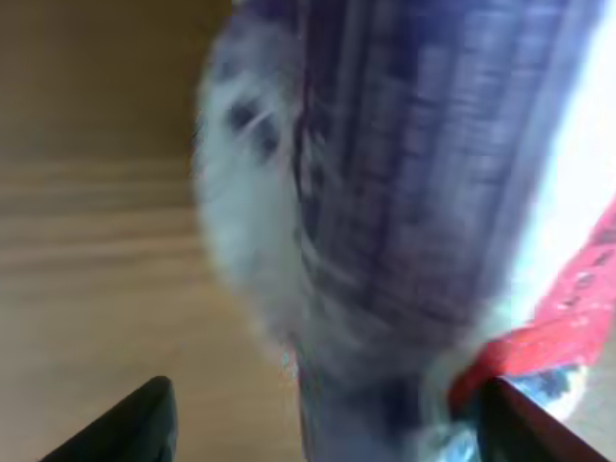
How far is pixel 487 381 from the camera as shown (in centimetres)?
8.3

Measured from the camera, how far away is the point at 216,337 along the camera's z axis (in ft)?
0.62

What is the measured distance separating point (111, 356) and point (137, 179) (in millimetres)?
71

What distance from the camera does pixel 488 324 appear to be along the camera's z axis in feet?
0.25

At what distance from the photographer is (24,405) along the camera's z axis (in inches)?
7.24

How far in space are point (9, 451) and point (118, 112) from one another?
14.2 centimetres

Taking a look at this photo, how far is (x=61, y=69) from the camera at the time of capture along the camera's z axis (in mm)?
149

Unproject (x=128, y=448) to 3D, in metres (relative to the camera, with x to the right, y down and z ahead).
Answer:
(-0.028, 0.034, 0.075)

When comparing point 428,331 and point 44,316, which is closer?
point 428,331

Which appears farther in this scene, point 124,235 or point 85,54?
point 124,235

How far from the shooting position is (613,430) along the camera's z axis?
0.26 m

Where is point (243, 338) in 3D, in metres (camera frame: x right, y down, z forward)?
(-0.026, 0.044, 0.193)

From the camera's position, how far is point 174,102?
158mm

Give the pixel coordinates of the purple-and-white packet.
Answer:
[443, 159]

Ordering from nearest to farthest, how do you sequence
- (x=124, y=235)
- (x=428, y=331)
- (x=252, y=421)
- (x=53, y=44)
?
(x=428, y=331), (x=53, y=44), (x=124, y=235), (x=252, y=421)

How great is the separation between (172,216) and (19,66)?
0.07 meters

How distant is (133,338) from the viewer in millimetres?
183

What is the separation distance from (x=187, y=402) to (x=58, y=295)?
0.07 m
